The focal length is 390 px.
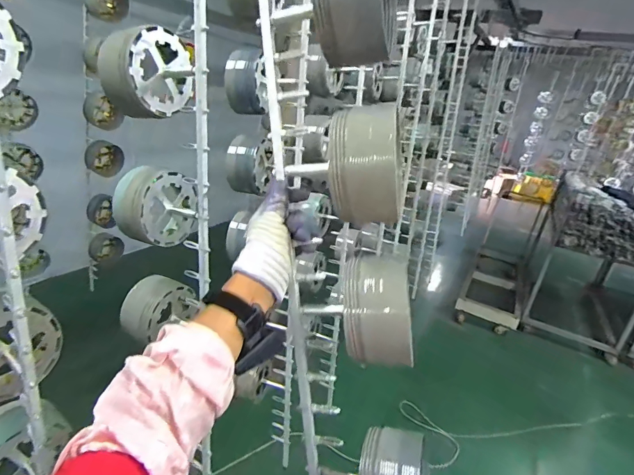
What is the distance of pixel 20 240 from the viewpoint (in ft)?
1.475

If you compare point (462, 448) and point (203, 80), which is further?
point (462, 448)

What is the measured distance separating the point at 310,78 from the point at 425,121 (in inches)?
34.36

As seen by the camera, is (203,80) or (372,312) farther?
(203,80)

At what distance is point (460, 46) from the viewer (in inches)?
78.30

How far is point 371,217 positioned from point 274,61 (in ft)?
0.772

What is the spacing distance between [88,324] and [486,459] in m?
2.003

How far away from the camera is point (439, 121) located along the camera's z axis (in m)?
2.163

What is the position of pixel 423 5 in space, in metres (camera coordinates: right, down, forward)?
(0.376, -0.843, 1.465)

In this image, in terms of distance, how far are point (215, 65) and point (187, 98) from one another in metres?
0.291

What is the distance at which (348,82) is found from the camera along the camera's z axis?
1.131 m

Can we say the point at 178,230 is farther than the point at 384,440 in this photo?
Yes

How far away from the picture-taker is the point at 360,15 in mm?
406

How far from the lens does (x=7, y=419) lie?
517mm

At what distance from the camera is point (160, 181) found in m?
0.630

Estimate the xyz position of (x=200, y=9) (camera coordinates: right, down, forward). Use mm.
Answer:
(-162, -315, 527)

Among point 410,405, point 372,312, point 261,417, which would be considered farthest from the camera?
point 410,405

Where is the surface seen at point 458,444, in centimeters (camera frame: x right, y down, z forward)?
(69.4, 103.1, 203.6)

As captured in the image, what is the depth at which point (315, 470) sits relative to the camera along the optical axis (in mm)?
546

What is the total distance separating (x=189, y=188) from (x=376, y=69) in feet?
2.868

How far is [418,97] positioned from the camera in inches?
65.72

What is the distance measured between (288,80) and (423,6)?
922mm

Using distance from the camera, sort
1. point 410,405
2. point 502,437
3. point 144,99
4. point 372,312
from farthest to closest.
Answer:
point 410,405
point 502,437
point 144,99
point 372,312
